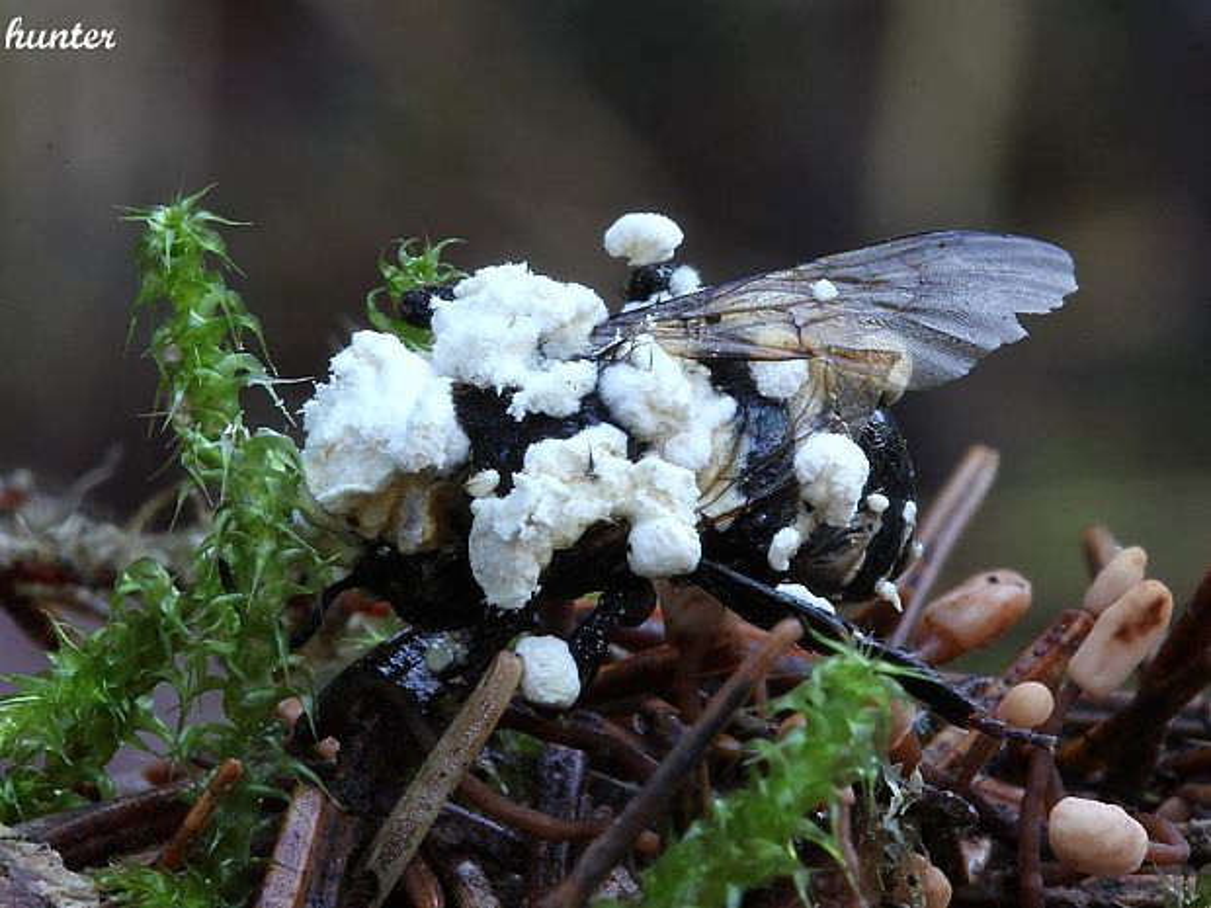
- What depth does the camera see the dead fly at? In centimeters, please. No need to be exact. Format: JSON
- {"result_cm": 5}
